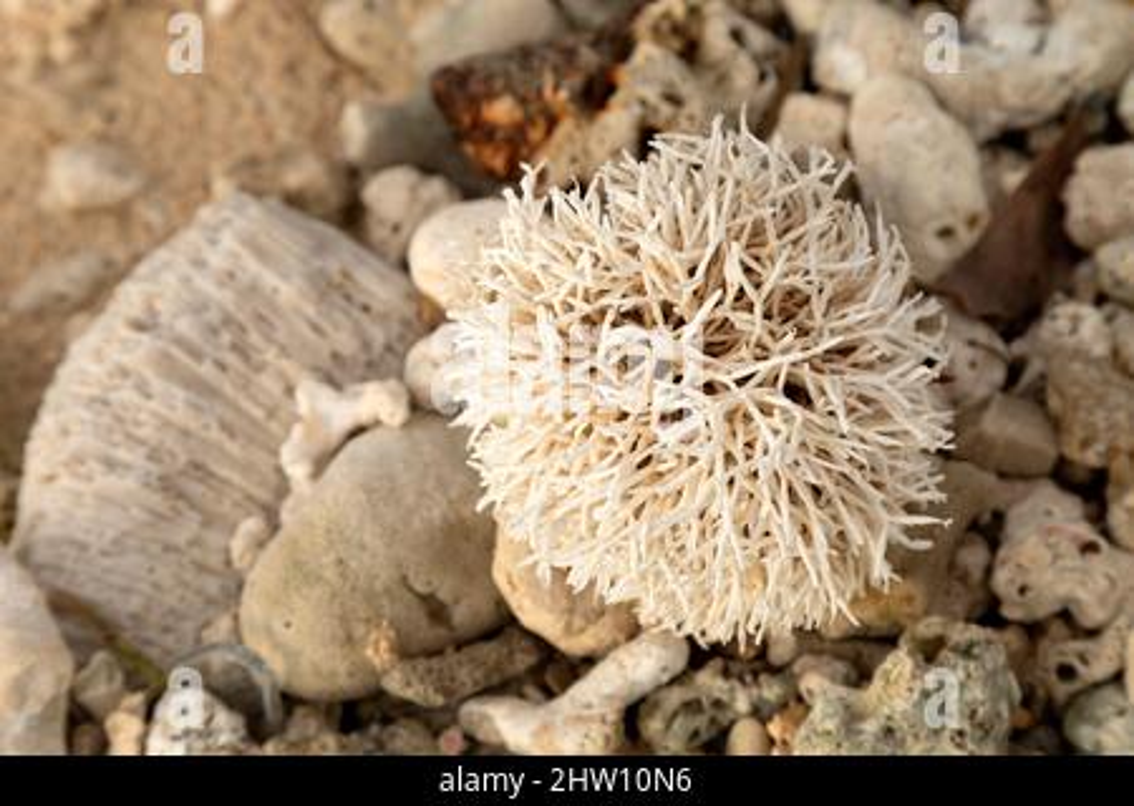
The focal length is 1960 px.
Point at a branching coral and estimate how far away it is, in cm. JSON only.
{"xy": [704, 384], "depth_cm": 30.2}
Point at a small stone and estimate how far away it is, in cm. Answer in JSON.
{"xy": [374, 565], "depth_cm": 35.2}
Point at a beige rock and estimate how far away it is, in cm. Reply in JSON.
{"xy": [195, 411], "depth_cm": 37.7}
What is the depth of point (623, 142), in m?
0.362
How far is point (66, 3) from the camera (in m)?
0.405
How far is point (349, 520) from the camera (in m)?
0.353
